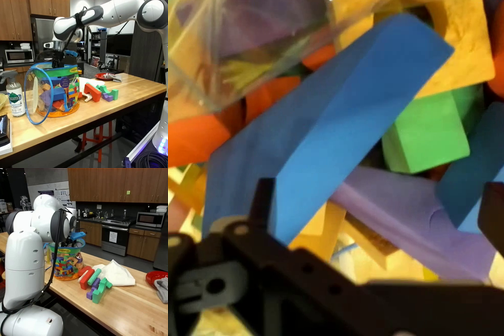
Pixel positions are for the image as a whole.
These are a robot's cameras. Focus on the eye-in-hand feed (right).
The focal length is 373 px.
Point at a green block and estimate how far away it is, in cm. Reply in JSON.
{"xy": [428, 134], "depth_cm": 21.5}
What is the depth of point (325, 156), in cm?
16.6
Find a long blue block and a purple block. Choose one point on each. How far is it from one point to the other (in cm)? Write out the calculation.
Long blue block: pixel (332, 117), depth ≈ 16.1 cm
Purple block: pixel (408, 214), depth ≈ 24.8 cm
Offset in the image plane ≈ 7.8 cm
Depth offset = 24.8 - 16.1 = 8.7 cm
Total distance = √(offset in the image plane² + depth offset²) = √(7.8² + 8.7²) = 11.7 cm
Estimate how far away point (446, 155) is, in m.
0.219
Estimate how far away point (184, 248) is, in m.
0.102
